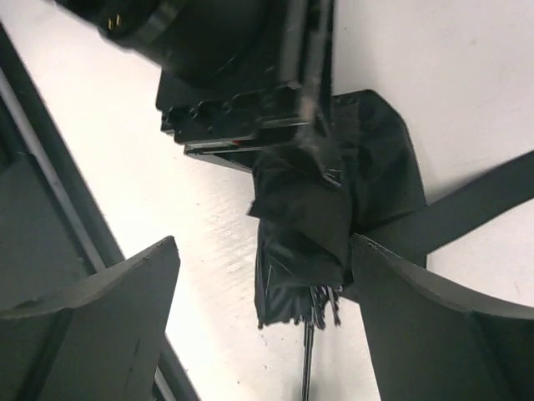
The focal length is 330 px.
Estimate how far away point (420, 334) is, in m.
0.084
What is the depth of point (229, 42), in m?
0.120
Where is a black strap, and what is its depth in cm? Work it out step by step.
Position in the image: (414, 236)
Edge pixels: (450, 195), (469, 231)
Apparent span = √((469 − 450)² + (231 − 195)²) = 41 px
Actual span ≈ 2.9 cm
Depth = focal length × actual span ÷ apparent span = 330 × 2.9 ÷ 41 = 23.3 cm
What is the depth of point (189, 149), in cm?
17.3
